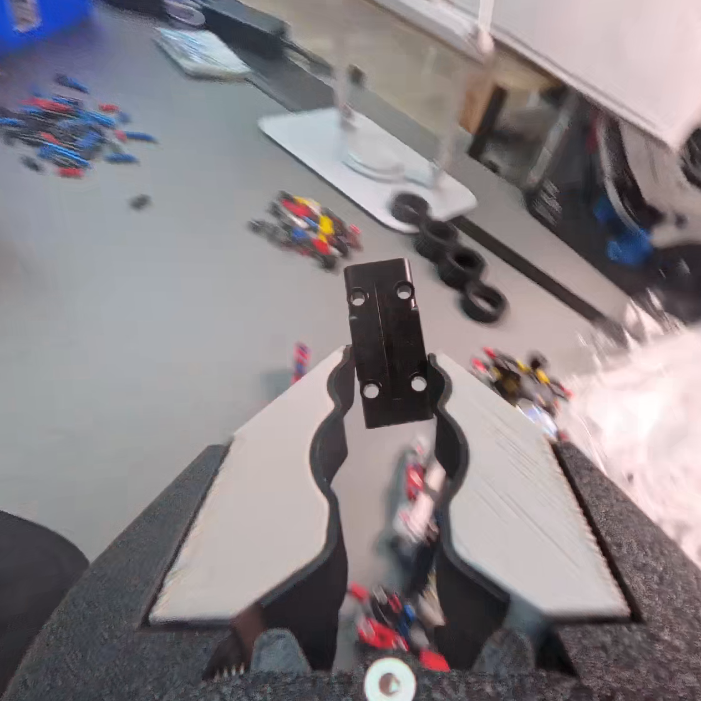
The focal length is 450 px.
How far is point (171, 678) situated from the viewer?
54 millimetres

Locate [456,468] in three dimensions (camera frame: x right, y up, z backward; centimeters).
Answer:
(2.5, -2.8, -9.8)

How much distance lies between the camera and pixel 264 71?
2.157ft

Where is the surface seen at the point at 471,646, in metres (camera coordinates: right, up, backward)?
(0.056, -0.136, -0.185)

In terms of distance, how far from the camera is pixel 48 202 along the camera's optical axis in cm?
38.0

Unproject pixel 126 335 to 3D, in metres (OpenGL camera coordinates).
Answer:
(-0.142, 0.006, -0.308)

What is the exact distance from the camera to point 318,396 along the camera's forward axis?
0.362 ft

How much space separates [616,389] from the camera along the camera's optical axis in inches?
13.36

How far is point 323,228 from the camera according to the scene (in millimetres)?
436

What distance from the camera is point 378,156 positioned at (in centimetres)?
54.4

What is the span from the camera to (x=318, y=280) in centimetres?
38.9

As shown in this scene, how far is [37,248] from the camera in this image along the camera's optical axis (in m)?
0.345
